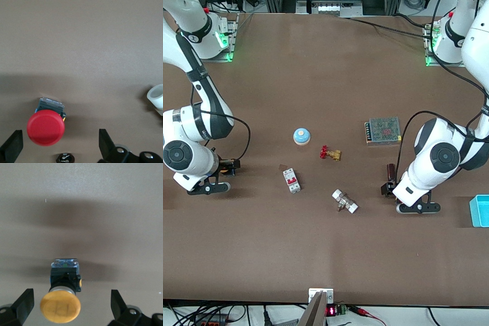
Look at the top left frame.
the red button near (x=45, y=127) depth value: 0.131 meters.
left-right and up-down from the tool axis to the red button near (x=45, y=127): 0.013 meters to the left, then 0.021 meters up.
